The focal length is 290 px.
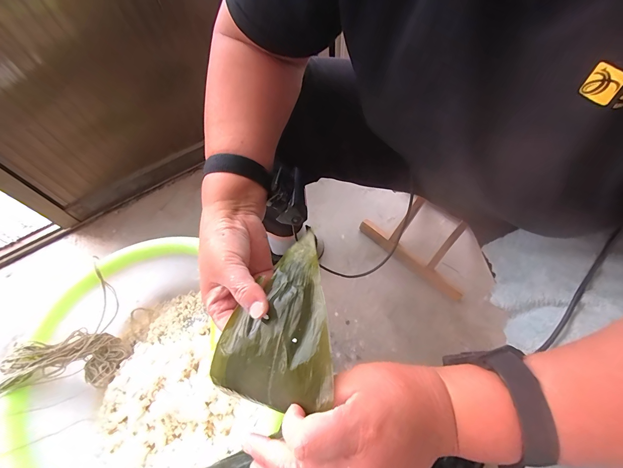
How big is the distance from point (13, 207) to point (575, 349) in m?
1.117

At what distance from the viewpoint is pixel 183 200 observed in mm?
915

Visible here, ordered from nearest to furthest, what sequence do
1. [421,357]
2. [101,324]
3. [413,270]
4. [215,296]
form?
[215,296] < [101,324] < [421,357] < [413,270]

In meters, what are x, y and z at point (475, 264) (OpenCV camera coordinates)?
(0.436, 0.080, 0.781)

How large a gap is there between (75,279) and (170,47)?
668 mm

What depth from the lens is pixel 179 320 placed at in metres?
0.511

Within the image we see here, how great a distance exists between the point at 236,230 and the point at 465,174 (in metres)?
0.222

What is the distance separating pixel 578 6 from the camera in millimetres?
158

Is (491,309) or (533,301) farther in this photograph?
(491,309)

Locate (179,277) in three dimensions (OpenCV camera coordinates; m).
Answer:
(-0.232, 0.077, 0.515)

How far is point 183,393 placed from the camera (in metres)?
0.419

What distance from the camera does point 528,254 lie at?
0.358 m

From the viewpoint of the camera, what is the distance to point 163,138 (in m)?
1.069

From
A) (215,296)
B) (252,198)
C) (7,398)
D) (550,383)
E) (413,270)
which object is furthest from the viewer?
(413,270)

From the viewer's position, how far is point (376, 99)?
28.3 cm

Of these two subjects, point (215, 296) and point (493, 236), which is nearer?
point (215, 296)

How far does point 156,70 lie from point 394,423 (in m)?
0.882

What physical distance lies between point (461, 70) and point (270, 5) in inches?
6.94

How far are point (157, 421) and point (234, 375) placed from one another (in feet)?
0.913

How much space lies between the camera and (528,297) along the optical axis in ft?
1.093

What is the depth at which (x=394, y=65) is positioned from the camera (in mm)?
245

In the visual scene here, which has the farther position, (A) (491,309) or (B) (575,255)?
(A) (491,309)

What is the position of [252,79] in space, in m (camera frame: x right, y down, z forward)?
(-0.063, -0.165, 0.313)
